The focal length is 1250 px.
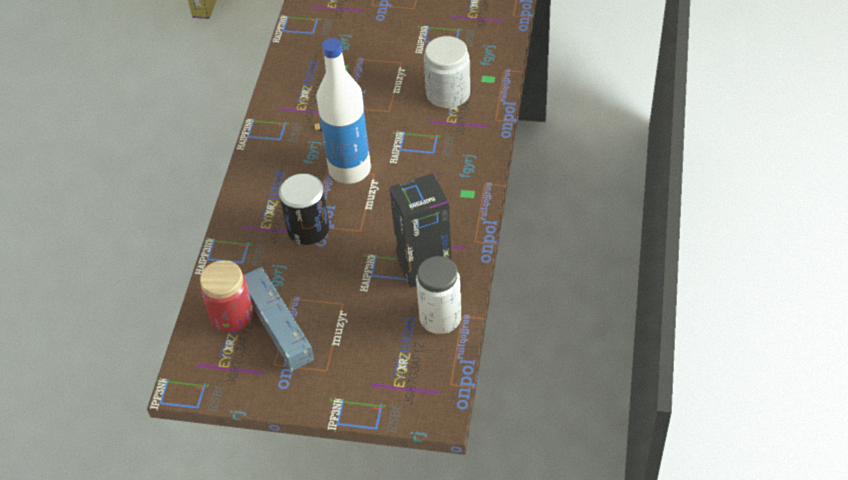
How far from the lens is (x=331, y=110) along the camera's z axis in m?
2.094

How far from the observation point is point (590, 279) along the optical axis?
2.899 metres

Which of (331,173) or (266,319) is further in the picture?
(331,173)

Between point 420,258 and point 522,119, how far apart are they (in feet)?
4.102

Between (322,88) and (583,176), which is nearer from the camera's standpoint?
(322,88)

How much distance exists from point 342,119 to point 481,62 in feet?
1.360

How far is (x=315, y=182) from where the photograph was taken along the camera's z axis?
2.099 meters

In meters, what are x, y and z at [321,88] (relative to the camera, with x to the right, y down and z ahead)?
(-0.171, -0.253, 2.094)

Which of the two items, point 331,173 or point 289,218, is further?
point 331,173

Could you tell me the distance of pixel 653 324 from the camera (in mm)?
2029

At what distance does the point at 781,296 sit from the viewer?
9.331 feet

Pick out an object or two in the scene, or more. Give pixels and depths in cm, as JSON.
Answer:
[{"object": "box", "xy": [278, 320], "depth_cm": 201.6}]

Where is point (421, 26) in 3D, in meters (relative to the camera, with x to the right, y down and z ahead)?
(-0.005, -0.423, 2.482)

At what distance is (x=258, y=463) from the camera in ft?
8.689

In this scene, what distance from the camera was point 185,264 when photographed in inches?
117.49

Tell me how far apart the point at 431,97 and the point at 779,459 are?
1.052m

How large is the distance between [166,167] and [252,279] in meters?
1.196

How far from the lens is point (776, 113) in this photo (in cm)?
318.9
